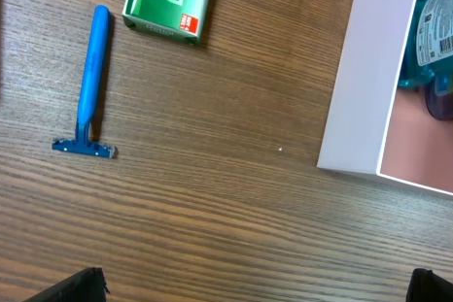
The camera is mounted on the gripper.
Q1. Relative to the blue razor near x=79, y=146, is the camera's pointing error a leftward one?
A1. no

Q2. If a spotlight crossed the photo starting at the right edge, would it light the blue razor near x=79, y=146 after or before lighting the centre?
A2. after

